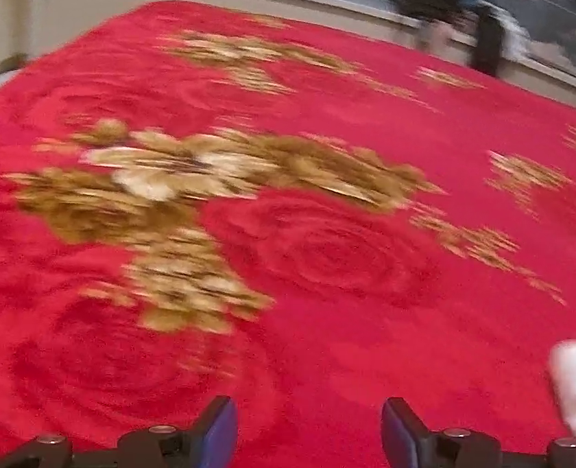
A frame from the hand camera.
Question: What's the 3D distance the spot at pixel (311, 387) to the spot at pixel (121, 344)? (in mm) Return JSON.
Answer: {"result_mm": 140}

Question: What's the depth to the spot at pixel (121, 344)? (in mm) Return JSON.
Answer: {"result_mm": 347}

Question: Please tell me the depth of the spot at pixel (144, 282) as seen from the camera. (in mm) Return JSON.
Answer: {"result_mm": 409}

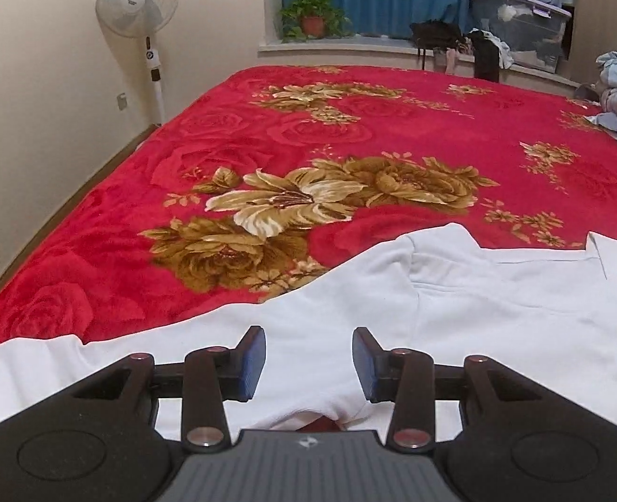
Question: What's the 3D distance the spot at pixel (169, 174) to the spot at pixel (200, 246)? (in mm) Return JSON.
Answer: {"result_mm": 231}

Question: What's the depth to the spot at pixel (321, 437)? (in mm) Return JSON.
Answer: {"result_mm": 61}

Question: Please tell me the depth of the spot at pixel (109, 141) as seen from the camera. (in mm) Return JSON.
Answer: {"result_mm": 1642}

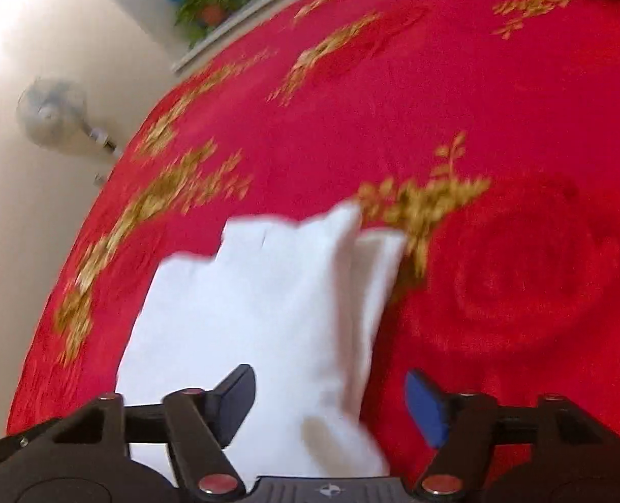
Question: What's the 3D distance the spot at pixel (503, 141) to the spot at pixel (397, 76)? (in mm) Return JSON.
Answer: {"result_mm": 230}

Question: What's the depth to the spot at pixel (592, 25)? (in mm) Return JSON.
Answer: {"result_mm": 316}

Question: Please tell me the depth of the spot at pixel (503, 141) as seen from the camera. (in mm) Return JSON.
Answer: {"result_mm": 287}

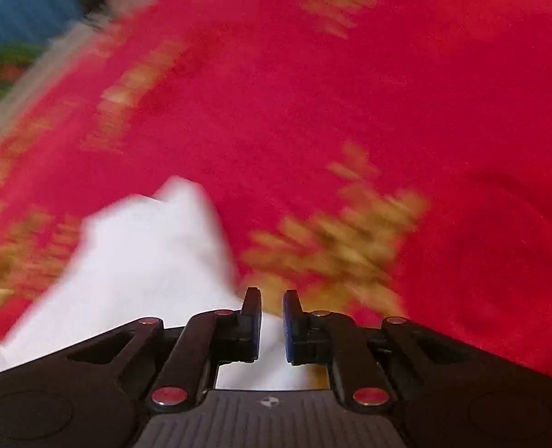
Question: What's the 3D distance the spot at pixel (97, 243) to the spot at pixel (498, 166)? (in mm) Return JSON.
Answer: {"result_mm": 364}

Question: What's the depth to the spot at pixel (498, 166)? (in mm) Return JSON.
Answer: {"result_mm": 205}

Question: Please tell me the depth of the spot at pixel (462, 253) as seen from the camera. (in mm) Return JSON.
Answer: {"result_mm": 188}

